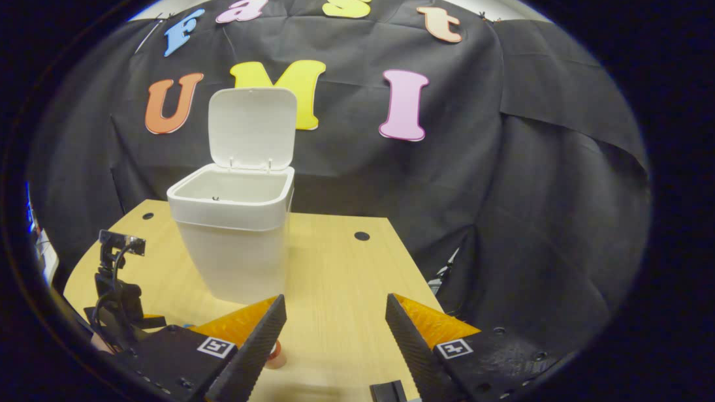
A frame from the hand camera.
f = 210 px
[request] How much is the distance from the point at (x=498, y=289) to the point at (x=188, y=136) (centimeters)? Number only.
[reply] 137.7
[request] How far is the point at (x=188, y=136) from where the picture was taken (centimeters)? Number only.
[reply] 56.1
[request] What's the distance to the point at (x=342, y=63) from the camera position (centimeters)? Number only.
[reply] 57.8
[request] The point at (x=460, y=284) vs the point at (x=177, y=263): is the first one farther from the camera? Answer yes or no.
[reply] Yes
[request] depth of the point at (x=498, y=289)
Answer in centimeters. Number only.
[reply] 60.3
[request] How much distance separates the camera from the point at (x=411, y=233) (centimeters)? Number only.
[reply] 88.1
